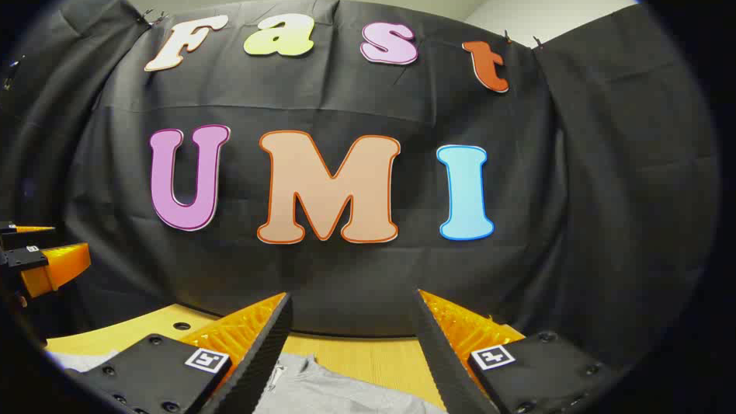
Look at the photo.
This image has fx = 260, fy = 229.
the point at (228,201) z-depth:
59.3 centimeters
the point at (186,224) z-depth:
54.8 centimeters
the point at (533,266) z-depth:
67.2 centimeters
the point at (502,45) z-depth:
77.5 centimeters
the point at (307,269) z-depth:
63.0 centimeters
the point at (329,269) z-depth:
63.4 centimeters
